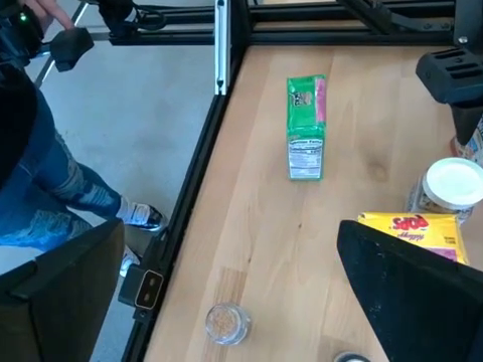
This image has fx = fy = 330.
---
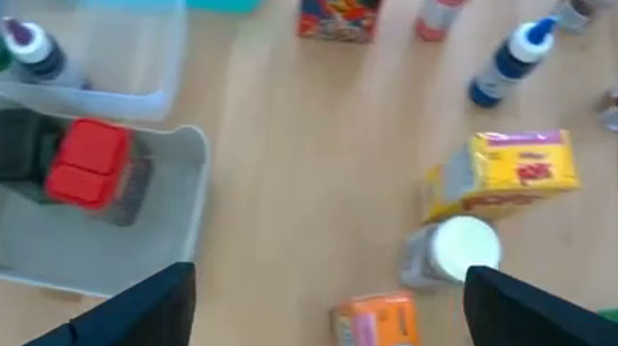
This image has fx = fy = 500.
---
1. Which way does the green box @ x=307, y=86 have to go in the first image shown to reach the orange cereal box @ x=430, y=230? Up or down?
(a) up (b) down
(b)
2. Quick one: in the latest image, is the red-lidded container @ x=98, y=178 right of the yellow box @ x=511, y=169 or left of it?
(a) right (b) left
(b)
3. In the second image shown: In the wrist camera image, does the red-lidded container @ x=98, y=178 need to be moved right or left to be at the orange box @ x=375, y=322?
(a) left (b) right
(b)
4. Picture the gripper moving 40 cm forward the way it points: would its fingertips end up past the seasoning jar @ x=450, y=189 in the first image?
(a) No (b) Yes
(b)
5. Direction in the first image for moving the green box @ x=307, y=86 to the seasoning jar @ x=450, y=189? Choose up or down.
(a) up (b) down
(b)
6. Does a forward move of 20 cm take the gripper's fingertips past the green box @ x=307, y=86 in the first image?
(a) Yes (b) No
(b)
